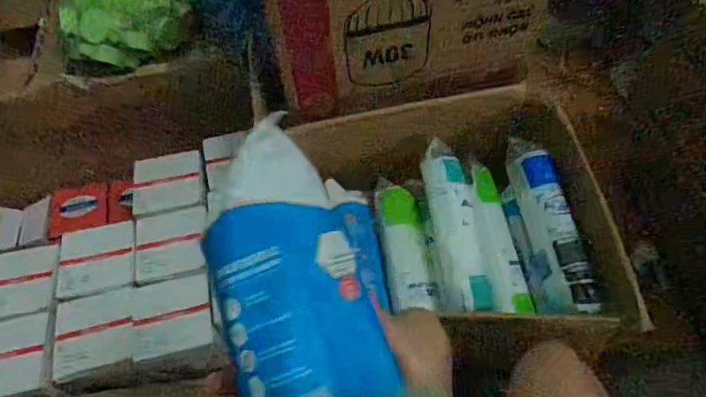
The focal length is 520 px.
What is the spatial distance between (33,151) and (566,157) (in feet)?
3.315

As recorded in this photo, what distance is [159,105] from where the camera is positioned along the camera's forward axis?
44.06 inches

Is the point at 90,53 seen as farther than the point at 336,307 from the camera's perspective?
Yes

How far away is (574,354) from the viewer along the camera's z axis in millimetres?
595

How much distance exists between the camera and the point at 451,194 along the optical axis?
0.811 meters

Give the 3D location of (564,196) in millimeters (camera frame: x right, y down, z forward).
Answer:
(321, -3, 782)

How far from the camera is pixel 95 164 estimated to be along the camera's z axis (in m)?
1.102

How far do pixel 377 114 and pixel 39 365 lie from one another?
0.642 metres

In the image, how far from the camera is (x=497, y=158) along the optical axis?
2.800 ft

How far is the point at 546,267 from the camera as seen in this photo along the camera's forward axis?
77.8 cm

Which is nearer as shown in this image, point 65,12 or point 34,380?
point 34,380

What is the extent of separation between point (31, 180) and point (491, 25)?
37.24 inches

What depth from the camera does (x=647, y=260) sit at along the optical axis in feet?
2.224

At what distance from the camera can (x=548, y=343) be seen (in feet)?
2.029

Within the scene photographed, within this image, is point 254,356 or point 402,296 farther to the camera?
point 402,296

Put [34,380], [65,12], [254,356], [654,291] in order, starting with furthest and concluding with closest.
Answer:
[65,12]
[34,380]
[654,291]
[254,356]

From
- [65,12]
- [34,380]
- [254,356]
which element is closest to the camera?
[254,356]

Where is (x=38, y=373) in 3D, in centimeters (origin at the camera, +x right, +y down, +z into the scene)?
(-46.0, 25.6, 75.6)

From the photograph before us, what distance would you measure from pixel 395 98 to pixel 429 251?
0.840ft

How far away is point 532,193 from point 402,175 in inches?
8.51

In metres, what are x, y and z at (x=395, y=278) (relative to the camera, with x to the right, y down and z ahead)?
(0.067, 0.127, 0.821)

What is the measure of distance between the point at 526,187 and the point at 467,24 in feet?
0.920

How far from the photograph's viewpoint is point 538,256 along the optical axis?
79.1cm
